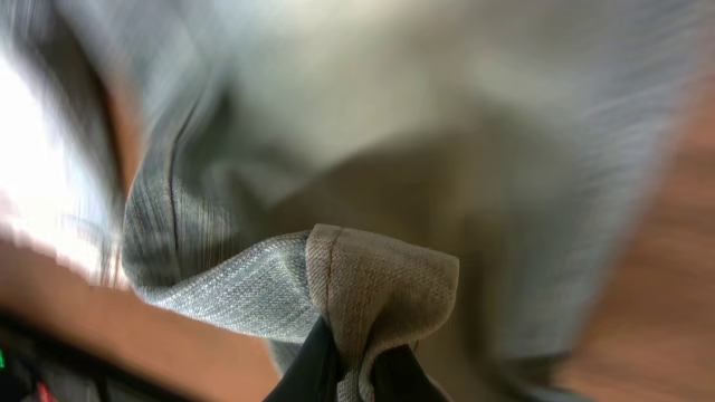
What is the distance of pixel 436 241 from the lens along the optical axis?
17.3 cm

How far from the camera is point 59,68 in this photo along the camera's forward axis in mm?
206

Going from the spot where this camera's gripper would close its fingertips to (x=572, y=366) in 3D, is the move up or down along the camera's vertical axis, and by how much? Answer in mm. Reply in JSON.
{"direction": "down", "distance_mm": 52}

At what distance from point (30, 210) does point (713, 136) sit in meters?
0.392

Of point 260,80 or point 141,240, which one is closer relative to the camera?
point 260,80

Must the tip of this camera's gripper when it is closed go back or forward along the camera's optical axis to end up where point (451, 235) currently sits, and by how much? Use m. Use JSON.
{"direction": "forward", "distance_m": 0.075}

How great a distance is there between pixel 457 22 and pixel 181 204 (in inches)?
6.88

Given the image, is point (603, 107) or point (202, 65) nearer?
point (603, 107)

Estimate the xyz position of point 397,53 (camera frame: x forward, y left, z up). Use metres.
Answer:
(0.147, -0.017, 0.059)

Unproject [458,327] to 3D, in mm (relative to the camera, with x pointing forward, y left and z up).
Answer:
(186, -54, -66)

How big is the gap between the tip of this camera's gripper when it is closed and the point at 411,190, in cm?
8.7

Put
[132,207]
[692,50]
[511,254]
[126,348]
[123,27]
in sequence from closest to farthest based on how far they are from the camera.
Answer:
[692,50] < [511,254] < [123,27] < [132,207] < [126,348]

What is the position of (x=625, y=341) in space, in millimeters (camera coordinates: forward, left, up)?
(171, -129, -68)

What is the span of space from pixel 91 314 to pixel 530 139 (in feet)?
1.203

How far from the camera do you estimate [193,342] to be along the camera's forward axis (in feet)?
0.924

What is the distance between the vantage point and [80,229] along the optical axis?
0.837 ft

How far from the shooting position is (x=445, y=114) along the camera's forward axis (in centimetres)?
15.1

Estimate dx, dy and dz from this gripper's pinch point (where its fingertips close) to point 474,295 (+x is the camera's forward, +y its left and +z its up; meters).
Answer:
(0.082, -0.059, -0.012)

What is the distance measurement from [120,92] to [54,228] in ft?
0.443

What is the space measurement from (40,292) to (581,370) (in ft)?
1.389

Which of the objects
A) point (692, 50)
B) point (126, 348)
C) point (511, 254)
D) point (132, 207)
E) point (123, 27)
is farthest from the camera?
point (126, 348)

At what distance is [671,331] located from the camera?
16.2 cm

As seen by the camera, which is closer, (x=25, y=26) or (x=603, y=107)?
(x=603, y=107)

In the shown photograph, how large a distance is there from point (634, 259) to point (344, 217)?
0.129 m

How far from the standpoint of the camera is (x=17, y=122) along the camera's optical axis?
0.232m

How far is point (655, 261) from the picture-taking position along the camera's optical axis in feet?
0.493

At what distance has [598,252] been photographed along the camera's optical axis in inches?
6.11
